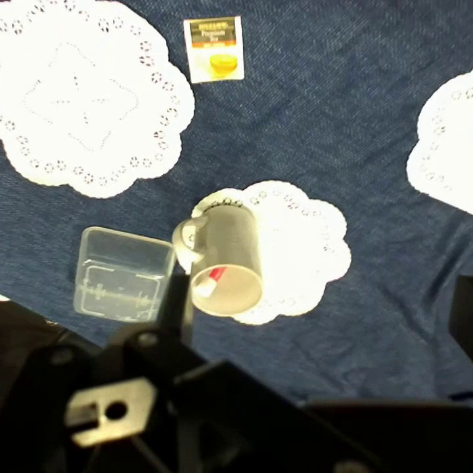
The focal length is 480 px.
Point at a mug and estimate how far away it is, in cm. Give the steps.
Location: (215, 237)
Opposite edges: (208, 209), (237, 314)
Size in the image = √((237 − 208)² + (314 − 209)²) = 109 px
Physical size ≈ 13.7 cm
Depth = focal length × physical size / size in the image = 480 × 13.7 / 109 = 60.3 cm
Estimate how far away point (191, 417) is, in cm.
9.3
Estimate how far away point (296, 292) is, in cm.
72.3
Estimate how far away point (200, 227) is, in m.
0.60
